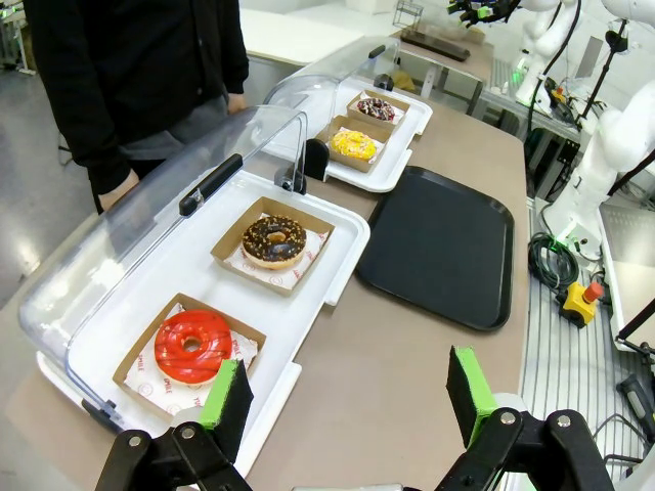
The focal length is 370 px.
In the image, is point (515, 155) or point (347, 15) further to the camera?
point (347, 15)

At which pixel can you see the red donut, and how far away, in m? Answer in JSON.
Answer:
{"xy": [192, 347], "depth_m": 0.411}

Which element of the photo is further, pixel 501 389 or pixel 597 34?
pixel 597 34

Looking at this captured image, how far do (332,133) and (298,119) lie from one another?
30.3 centimetres

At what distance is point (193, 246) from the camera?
540mm

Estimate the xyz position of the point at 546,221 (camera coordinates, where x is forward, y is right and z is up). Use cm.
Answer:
(93.1, 62.3, 8.4)

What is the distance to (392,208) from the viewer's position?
66.7 centimetres

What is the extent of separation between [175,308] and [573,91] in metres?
2.613

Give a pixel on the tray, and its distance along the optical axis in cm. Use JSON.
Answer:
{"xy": [440, 247], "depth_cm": 62.2}

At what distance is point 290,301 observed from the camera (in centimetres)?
50.0

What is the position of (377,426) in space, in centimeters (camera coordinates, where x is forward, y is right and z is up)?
(40.6, 5.9, -20.8)

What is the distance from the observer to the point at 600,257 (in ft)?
2.917

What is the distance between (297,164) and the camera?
22.22 inches

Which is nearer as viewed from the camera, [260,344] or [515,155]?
[260,344]

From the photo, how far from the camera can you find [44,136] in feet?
6.623

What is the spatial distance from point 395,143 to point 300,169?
1.058 ft

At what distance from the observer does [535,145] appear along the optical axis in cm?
192.6

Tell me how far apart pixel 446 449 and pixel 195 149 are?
459 mm

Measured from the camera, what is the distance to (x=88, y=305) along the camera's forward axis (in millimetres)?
253
